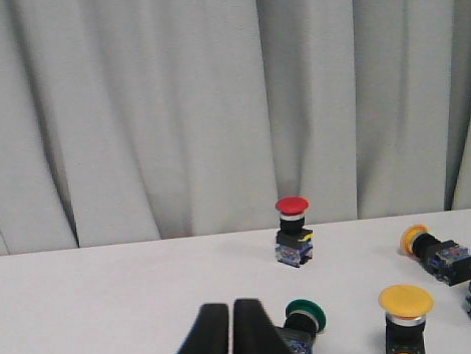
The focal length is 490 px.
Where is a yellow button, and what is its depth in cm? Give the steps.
Pixel: (404, 301)
Edge pixels: (379, 301), (432, 301)
Size in the image = 432 - 379 = 53 px
Physical size ~ 3.7 cm
Distance = focal length * physical size / size in the image = 490 * 3.7 / 53 = 34.2 cm
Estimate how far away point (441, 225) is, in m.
0.638
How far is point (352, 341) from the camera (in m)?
0.442
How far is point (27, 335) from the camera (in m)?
0.505
